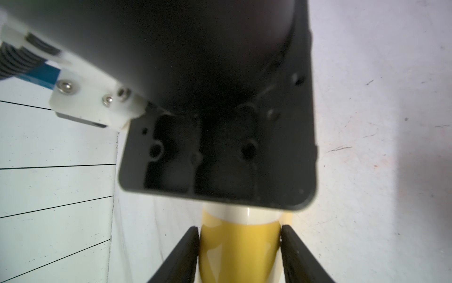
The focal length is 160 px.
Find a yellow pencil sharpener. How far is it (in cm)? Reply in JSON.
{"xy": [240, 245], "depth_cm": 7.3}
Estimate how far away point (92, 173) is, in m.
0.264
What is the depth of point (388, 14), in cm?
11.2
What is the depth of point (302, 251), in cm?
7.0
